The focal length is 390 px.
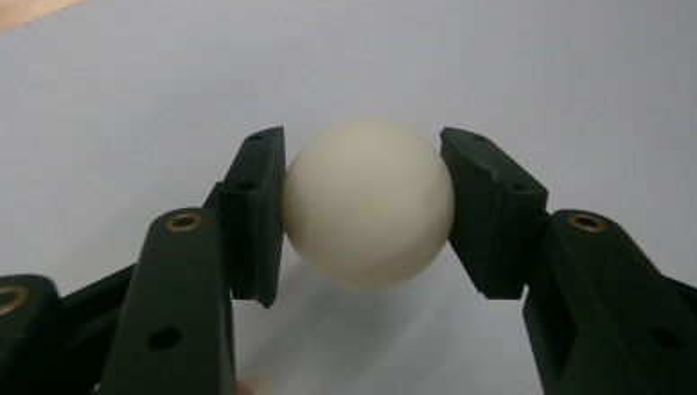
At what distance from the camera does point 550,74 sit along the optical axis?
19.4cm

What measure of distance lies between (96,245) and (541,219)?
0.432 feet

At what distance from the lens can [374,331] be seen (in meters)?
0.126

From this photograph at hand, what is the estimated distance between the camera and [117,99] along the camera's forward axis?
0.502 feet

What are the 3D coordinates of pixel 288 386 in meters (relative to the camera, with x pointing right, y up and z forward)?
(-0.018, -0.056, 0.115)

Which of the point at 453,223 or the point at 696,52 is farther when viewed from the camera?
the point at 696,52

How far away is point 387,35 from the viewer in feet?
0.623

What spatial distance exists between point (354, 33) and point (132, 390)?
7.02 inches

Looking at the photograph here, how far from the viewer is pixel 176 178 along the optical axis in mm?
141

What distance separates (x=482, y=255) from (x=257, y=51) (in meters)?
0.137

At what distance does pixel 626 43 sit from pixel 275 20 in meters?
0.188

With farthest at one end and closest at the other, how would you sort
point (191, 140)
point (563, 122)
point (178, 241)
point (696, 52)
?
point (696, 52)
point (563, 122)
point (191, 140)
point (178, 241)

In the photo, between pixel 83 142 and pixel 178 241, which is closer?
pixel 178 241

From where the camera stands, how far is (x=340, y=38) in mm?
185

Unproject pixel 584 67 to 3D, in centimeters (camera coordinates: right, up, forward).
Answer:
(12.0, 6.6, 20.0)

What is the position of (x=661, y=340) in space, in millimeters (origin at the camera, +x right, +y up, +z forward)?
(44, -20, 56)

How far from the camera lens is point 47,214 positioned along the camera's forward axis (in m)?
0.128

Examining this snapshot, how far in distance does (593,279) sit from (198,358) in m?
0.061

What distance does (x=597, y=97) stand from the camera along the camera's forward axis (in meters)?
0.190

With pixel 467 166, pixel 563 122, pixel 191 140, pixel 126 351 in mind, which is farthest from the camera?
pixel 563 122

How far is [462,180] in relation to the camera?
0.098 metres

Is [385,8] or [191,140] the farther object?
[385,8]

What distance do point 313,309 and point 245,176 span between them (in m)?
0.059
